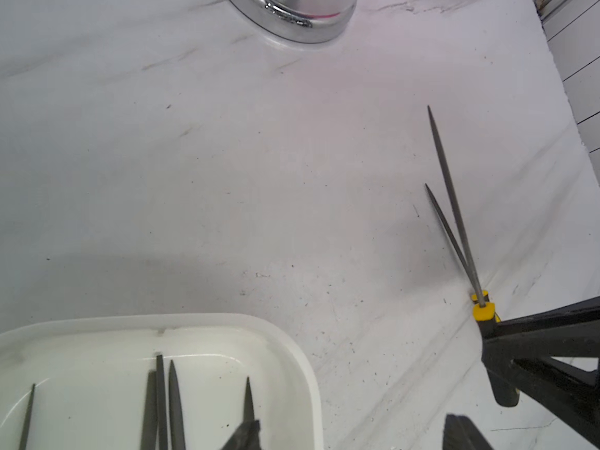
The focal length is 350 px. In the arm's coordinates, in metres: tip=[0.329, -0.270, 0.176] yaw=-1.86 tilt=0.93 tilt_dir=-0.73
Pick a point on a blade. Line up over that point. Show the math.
Blade: at (172, 380)
Going straight down, the gripper lands at: (221, 392)
Offset right in the picture: about -0.030 m
Offset up in the picture: about 0.007 m
Picture right, in the arm's axes = (cos(yaw), sin(yaw)) = (cos(-1.86), sin(-1.86)) = (-0.285, -0.958)
Picture up, in the arm's axes = (-sin(yaw), cos(yaw)) = (0.958, -0.285)
Move = offset right * picture right + offset up * picture up = -0.030 * (-0.285, -0.958) + 0.007 * (0.958, -0.285) = (0.015, 0.027) m
Target = tip + move = (0.329, -0.270) + (0.015, 0.027) = (0.344, -0.243) m
Length of the move = sqrt(0.015^2 + 0.027^2) = 0.031 m
Lined up to begin with (within 0.02 m)? 0.031 >= 0.02, so no
